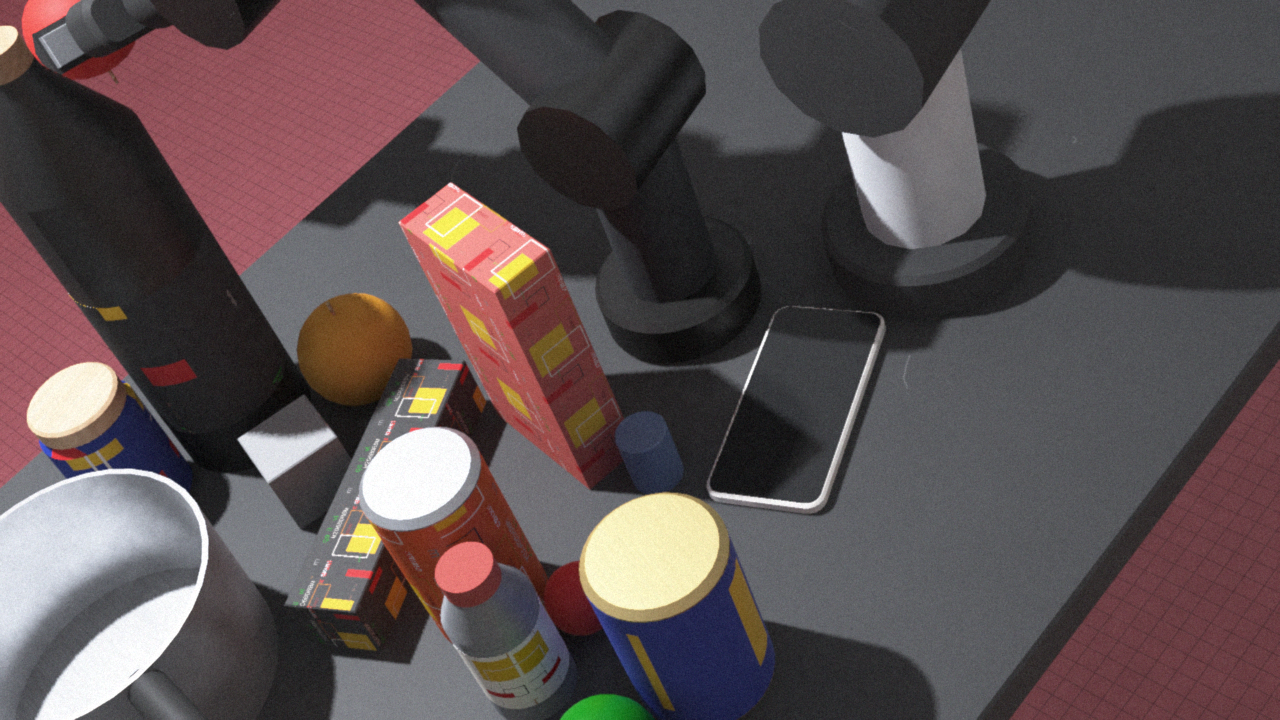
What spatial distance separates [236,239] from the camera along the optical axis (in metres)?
2.818

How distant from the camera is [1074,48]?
1.124 meters

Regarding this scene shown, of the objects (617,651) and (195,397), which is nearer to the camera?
(617,651)

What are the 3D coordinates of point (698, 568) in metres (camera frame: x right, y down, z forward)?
(0.027, 0.097, 0.788)

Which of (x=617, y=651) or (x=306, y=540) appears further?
(x=306, y=540)

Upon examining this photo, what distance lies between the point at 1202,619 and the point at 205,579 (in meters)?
1.316

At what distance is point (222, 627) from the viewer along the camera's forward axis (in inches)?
35.64

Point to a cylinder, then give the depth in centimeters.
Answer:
(649, 452), 94.1 centimeters

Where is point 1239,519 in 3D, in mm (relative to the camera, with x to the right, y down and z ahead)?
(690, 184, 1951)

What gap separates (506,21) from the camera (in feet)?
2.955

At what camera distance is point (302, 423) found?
101.6 cm

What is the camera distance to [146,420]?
1027mm

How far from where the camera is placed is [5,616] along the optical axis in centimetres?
98.2

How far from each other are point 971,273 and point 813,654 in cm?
24.8

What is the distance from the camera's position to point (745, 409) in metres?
0.981

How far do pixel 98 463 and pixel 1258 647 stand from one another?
132.0cm

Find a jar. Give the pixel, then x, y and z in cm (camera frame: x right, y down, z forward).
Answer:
(101, 426), at (-31.6, 3.9, 99.6)

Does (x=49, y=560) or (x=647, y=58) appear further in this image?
(x=49, y=560)

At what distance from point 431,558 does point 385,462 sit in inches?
2.19
